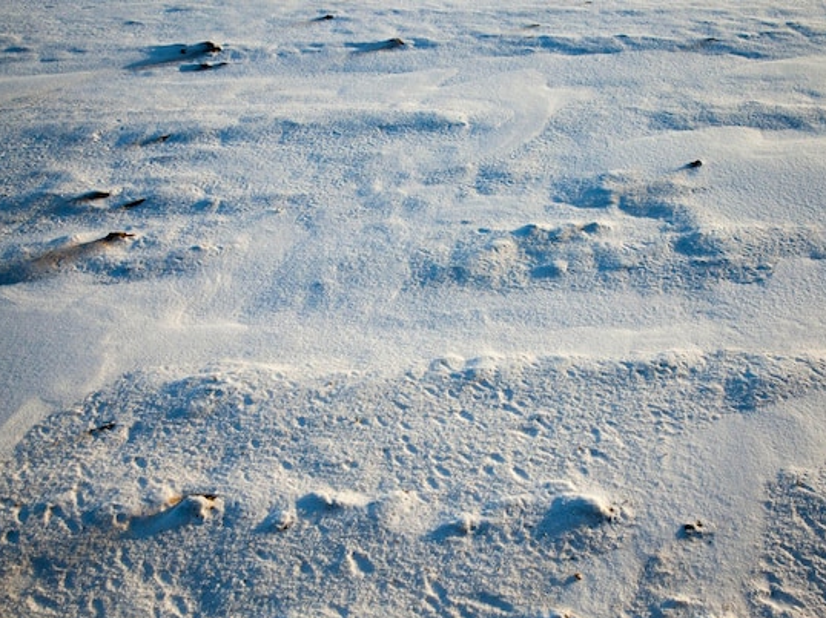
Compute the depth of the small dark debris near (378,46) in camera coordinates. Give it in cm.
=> 396 cm
